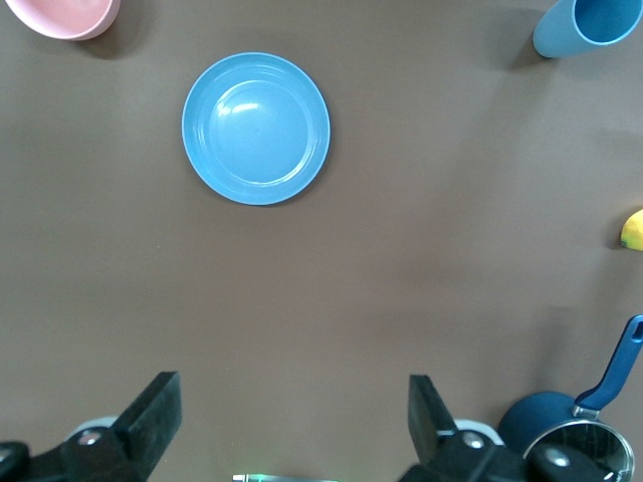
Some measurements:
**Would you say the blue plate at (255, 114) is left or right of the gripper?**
Easy: left.

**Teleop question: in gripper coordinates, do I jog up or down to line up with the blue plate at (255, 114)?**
Shift up.

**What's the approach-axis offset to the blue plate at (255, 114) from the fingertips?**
It's 398 millimeters.

